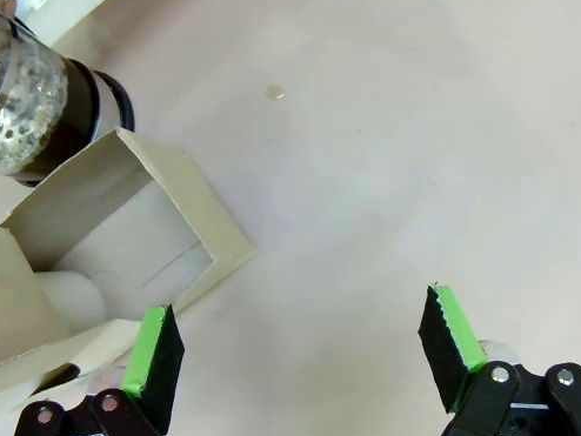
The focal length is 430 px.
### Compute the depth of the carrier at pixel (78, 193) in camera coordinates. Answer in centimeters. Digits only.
23.5

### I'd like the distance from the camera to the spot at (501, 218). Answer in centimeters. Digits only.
25.6

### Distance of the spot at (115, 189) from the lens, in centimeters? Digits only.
26.5

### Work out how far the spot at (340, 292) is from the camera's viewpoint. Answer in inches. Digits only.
10.5

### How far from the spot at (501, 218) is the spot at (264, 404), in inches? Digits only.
7.9

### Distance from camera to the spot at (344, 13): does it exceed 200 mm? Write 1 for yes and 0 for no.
1

